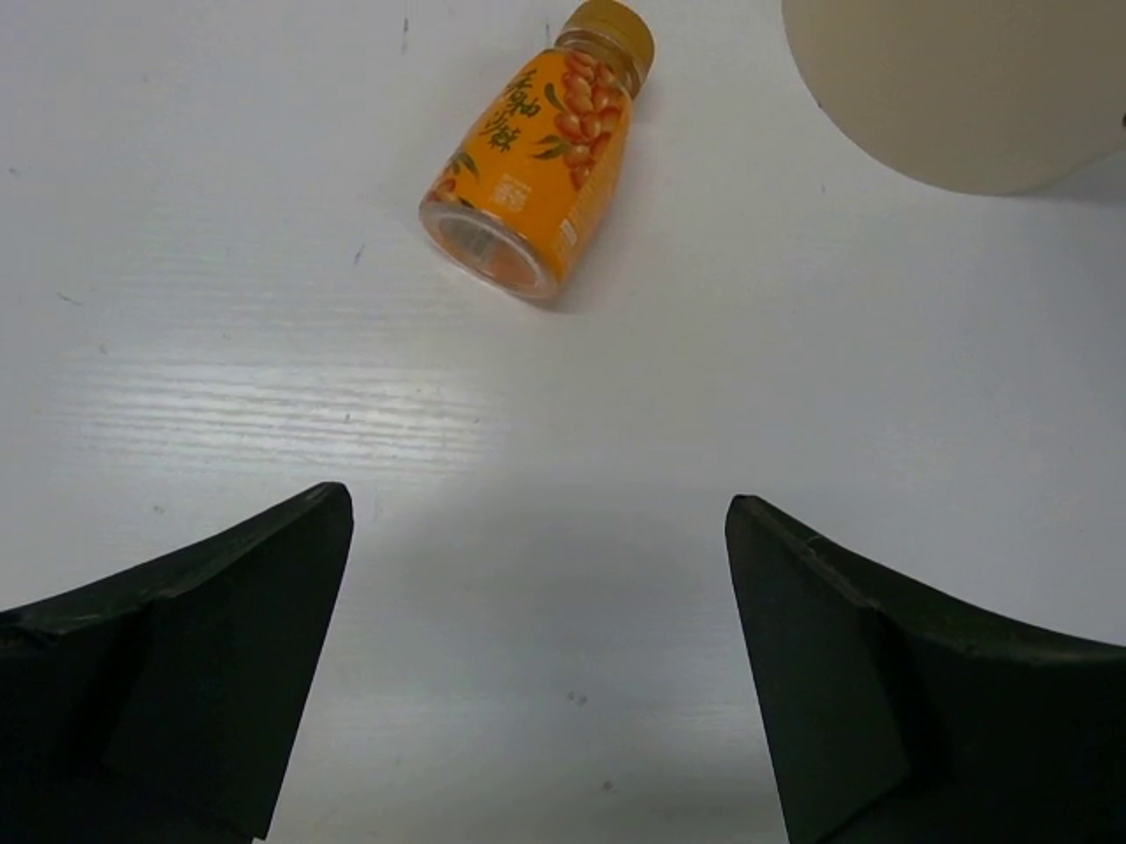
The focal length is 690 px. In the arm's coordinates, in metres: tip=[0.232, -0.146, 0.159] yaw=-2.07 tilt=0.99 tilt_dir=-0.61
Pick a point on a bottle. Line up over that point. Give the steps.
Bottle: at (514, 210)
Spot straight below the gripper: (489, 501)
Error right in the picture ≈ 0.003 m
Error up in the picture ≈ 0.102 m
Picture right, in the arm's axes = (cos(yaw), sin(yaw)) = (cos(-2.07), sin(-2.07)) = (-0.479, -0.878)
Picture up, in the arm's axes = (-sin(yaw), cos(yaw)) = (0.878, -0.479)
Move = error right * picture right + error up * picture up = 0.003 * (-0.479, -0.878) + 0.102 * (0.878, -0.479) = (0.088, -0.051) m
Goal = tip + move = (0.232, -0.146) + (0.088, -0.051) = (0.320, -0.197) m
Distance to move = sqrt(0.088^2 + (-0.051)^2) = 0.102 m
Lined up before moving (within 0.02 m)? 0.102 >= 0.02, so no
